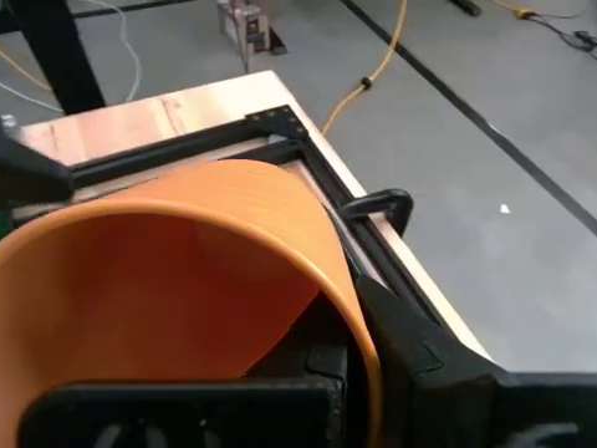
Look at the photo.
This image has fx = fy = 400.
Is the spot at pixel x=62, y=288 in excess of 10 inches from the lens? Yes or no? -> No.
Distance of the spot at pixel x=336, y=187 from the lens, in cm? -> Approximately 44.0 centimeters.
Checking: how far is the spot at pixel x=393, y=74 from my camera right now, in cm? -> The spot at pixel x=393, y=74 sits about 210.2 centimeters away.
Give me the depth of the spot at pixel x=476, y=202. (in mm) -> The depth is 1581 millimeters.
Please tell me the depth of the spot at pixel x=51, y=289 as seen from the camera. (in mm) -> Estimated at 104 millimeters.
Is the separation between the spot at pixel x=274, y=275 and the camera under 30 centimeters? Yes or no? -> Yes.
